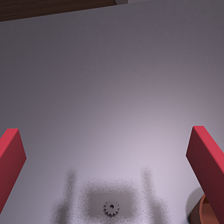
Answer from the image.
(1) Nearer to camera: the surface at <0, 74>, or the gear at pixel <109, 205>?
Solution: gear at pixel <109, 205>
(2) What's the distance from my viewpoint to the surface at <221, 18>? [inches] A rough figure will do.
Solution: 25
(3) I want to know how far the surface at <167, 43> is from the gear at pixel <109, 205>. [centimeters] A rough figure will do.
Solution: 45
